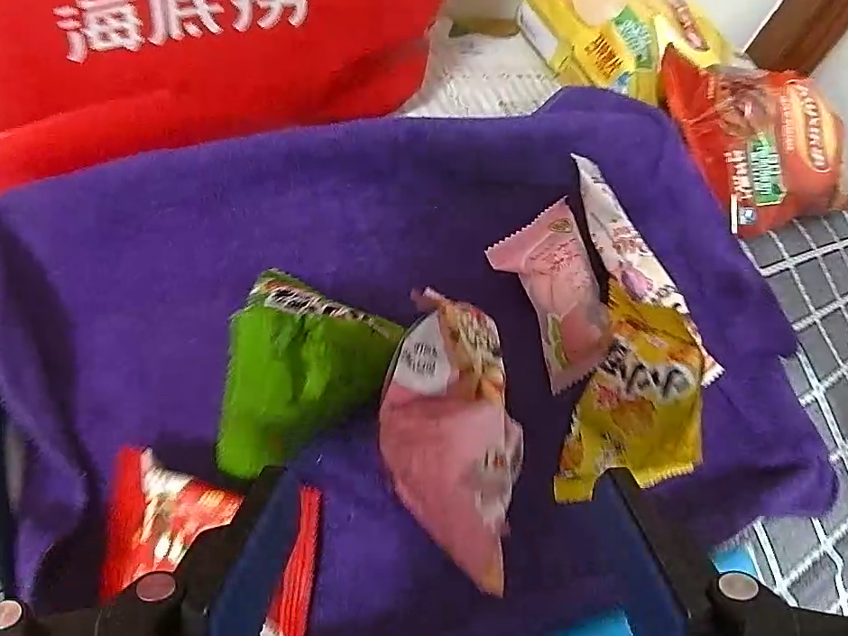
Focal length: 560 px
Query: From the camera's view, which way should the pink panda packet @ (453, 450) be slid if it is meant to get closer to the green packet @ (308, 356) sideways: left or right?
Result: left
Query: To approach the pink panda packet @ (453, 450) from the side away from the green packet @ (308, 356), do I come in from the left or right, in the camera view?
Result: right
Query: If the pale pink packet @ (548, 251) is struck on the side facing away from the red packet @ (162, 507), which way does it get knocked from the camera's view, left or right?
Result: left
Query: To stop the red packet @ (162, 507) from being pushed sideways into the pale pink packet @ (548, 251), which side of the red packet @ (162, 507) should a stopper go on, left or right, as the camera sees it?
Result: right
